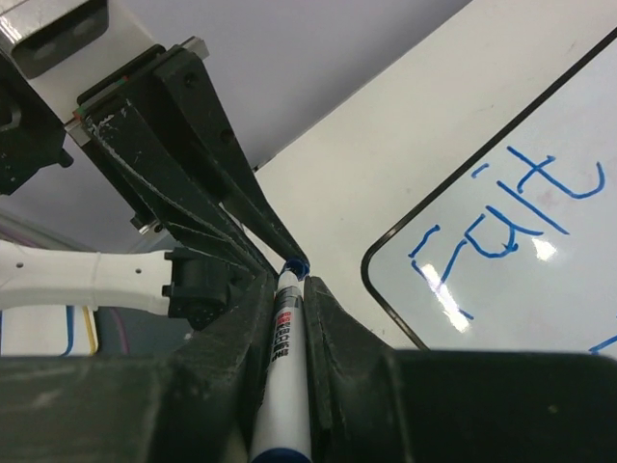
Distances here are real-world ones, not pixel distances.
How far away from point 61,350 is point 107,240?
224mm

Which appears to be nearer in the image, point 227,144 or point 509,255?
point 227,144

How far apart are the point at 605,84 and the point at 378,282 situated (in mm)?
218

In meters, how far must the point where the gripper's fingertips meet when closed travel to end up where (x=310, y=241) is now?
0.46

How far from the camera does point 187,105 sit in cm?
19.8

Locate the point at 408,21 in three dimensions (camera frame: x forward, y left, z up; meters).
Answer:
(0.699, -0.166, 0.350)

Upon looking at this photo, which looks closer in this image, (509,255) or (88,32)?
(88,32)

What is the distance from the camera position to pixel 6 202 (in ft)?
2.20

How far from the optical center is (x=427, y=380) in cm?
3.2

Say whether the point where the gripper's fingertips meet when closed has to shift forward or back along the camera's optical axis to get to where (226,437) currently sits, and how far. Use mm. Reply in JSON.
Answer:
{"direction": "back", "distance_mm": 94}

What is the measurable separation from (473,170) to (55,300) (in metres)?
0.44

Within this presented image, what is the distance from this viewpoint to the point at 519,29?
582 millimetres

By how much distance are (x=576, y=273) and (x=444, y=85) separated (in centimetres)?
38.9

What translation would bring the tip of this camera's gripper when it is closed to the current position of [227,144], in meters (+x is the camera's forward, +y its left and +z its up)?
(0.064, 0.035, 0.063)

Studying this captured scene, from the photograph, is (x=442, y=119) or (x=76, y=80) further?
(x=442, y=119)

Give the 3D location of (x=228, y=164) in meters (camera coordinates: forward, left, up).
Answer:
(0.212, 0.041, 0.034)

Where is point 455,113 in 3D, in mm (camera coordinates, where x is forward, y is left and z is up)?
(575, -200, 161)

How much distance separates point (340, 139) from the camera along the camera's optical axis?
66.7cm

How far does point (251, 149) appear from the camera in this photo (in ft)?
2.52

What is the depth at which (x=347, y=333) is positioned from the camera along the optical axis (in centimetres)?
9.0

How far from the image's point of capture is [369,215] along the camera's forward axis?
1.883 ft

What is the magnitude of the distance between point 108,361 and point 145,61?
0.650ft

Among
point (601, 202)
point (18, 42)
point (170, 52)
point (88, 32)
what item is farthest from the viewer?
point (601, 202)

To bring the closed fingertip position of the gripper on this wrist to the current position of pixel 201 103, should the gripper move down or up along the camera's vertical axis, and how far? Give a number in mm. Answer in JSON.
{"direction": "up", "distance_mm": 80}

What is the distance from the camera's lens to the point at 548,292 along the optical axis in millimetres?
302

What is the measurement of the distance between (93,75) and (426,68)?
0.56 m

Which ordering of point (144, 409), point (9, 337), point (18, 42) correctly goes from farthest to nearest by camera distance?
point (9, 337) → point (18, 42) → point (144, 409)
